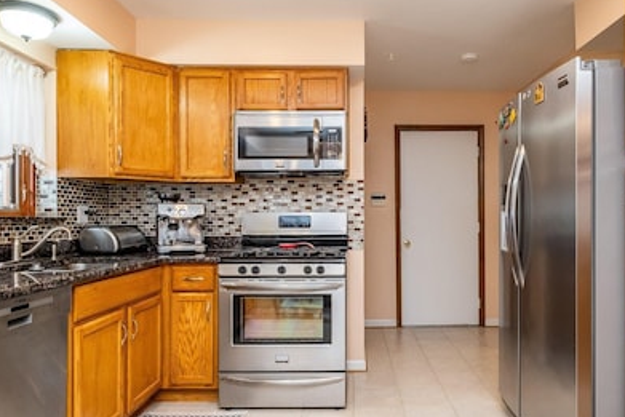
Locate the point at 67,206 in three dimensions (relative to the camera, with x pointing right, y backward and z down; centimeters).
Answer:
(-155, -309, -1)

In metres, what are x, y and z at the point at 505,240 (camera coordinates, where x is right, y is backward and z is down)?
(1.06, -2.48, 0.18)

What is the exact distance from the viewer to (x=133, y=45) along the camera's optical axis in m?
3.22

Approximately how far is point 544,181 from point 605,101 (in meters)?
0.42

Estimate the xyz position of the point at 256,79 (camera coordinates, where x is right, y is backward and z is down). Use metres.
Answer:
(-0.37, -3.25, -0.89)

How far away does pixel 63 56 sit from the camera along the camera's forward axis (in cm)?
296

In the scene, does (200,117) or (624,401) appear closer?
(624,401)

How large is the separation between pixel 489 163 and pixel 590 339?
321 cm

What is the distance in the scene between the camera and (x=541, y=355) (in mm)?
2135

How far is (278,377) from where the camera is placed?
2.80m

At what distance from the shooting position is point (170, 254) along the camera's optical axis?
311 centimetres

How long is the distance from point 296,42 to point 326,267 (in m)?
1.53

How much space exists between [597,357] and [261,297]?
5.82ft

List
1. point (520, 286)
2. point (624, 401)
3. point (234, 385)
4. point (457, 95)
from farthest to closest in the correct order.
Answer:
point (457, 95) > point (234, 385) > point (520, 286) > point (624, 401)

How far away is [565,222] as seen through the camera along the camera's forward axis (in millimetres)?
1928

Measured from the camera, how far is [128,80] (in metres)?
3.03

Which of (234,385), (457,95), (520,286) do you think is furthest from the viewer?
(457,95)

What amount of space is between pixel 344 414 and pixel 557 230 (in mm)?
1574

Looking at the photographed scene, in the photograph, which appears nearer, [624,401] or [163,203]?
[624,401]

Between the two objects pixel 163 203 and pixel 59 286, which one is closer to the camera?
pixel 59 286

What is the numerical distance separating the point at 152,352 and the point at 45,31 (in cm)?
180

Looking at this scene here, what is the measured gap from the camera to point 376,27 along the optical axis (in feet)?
10.6

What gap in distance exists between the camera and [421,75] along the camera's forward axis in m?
4.31
